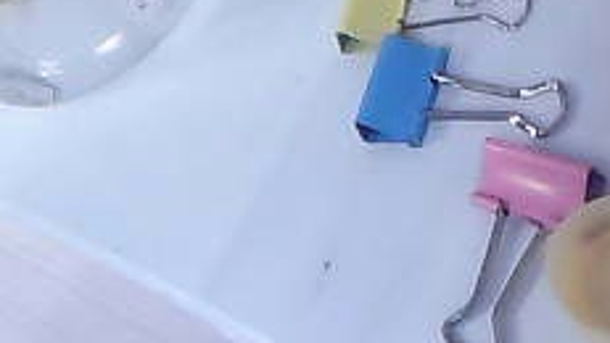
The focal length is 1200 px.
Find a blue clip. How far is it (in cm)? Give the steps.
Location: (407, 72)
Endpoints: (368, 84), (546, 133)
Size in pixels = √((546 − 368)² + (133 − 84)²) = 185 px
Physical size ≈ 4.4 cm
Distance = focal length × physical size ÷ size in pixels = 1200 × 4.4 ÷ 185 = 28.5 cm
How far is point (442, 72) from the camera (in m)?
0.296
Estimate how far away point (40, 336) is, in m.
0.399
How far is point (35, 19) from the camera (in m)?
0.323
